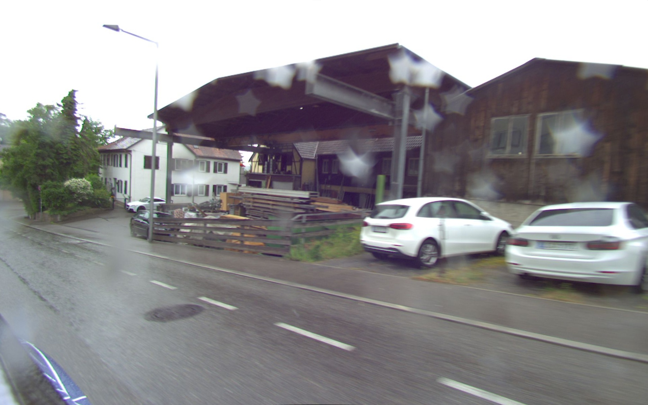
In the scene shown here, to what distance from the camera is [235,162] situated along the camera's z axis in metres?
40.2

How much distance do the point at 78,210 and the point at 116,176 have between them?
24.3 feet

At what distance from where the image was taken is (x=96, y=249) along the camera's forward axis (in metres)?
12.9

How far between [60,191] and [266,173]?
57.4 ft

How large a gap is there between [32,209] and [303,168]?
26634 millimetres

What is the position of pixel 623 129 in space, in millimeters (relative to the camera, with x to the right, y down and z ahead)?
(7447, -1714, 8231)

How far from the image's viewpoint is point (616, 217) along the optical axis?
472 centimetres

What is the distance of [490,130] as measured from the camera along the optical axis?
10.7 m

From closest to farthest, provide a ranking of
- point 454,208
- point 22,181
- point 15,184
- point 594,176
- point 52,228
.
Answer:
point 454,208
point 594,176
point 52,228
point 15,184
point 22,181

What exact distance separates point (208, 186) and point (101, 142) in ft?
68.7

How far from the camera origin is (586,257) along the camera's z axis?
4944 millimetres

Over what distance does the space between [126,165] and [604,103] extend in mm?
36226

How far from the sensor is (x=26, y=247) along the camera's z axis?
14.0 meters

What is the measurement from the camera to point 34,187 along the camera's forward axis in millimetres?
32782

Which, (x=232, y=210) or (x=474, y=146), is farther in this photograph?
(x=232, y=210)

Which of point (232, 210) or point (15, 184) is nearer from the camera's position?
point (232, 210)

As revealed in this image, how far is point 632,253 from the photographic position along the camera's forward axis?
4713 millimetres

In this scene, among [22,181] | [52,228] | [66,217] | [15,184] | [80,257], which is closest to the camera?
[80,257]

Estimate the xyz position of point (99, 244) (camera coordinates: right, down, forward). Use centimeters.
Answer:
(-976, 184, 1494)

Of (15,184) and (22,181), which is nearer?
(15,184)

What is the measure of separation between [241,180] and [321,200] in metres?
26.8

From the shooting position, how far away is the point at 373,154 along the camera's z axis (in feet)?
85.9

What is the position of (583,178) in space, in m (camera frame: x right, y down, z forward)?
(6.94, -0.59, 8.82)
